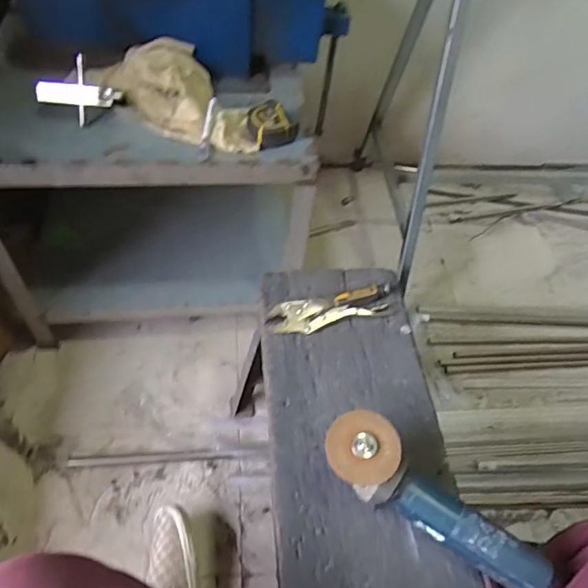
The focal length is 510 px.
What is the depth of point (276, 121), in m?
0.853
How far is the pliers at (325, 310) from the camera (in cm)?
84.2
